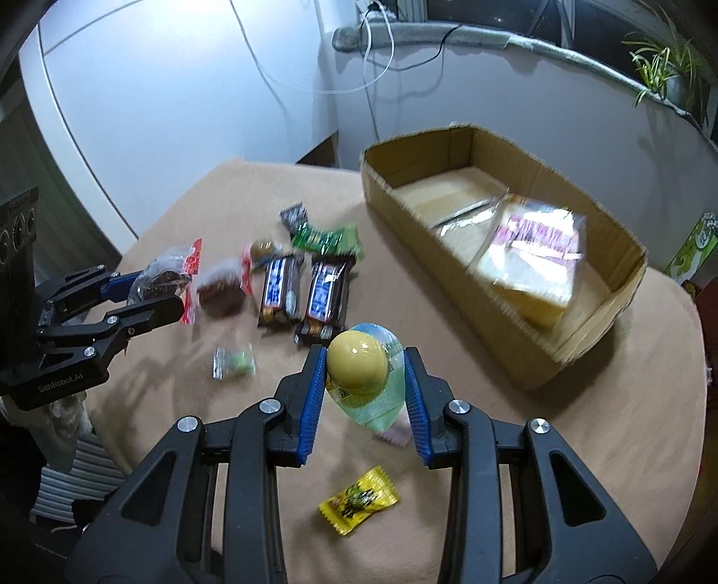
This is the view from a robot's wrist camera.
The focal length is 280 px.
Query: From the brown ball at <263, 249>, how far is the small green sweet at <236, 362>?
a) 20.0 cm b) 35.6 cm c) 11.2 cm
Result: c)
Query: When you look at this picture and think about how far things are from the camera, which would you say is nearer, the small green sweet at <236, 362> or the yellow sweet at <359, 499>?
a) the small green sweet b) the yellow sweet
Result: b)
Query: Is the point at <229, 110> further back in the scene than the green packet at <326, 241>?
a) Yes b) No
Result: a)
Query: Could you estimate how far the open cardboard box at <448, 273> is from the camera?
a) 18.8 cm b) 9.0 cm
Result: a)
Query: What is the distance between the camera and the pink sachet at <395, 434>?
a) 16.1 cm b) 61.3 cm c) 31.4 cm
Result: a)
Query: From the camera, how far is the point at <575, 188>?
a) 19.8 cm b) 10.1 cm c) 2.6 cm d) 5.1 cm
Result: a)
